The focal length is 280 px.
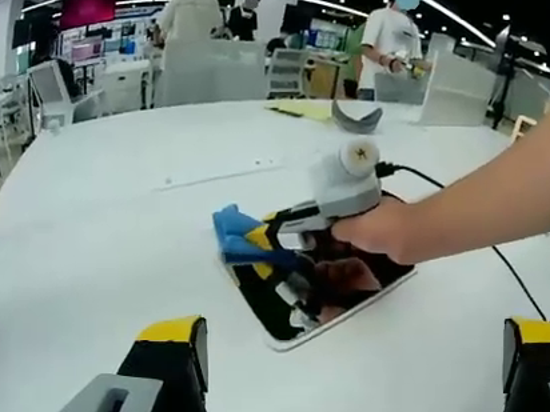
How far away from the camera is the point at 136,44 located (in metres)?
4.413

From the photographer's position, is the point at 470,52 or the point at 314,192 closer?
the point at 314,192

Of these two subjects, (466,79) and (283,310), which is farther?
(466,79)

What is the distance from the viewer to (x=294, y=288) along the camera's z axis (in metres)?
0.328

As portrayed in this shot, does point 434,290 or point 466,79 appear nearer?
point 434,290

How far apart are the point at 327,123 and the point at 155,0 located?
21.049 feet

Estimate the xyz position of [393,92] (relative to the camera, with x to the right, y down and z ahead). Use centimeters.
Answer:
(69.5, -70.5, 152.8)

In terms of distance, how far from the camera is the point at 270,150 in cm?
69.1

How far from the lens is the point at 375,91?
150.5 cm

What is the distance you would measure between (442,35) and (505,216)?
6.066 m

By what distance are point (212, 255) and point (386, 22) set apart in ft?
5.507

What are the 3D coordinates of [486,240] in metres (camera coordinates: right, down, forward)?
(0.172, 0.031, 0.185)

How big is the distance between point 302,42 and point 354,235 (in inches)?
158.73

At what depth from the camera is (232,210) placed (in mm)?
398

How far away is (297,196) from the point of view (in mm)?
515

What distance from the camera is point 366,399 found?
0.694 feet

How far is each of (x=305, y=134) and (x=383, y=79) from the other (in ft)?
3.307

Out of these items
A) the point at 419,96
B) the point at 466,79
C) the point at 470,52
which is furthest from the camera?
the point at 470,52

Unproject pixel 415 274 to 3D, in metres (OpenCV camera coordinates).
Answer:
(0.193, 0.099, 0.354)

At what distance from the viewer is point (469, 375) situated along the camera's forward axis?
213 millimetres

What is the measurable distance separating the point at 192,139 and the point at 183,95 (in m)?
0.446

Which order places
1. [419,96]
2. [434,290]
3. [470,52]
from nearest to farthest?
1. [434,290]
2. [419,96]
3. [470,52]

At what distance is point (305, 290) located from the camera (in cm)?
32.7
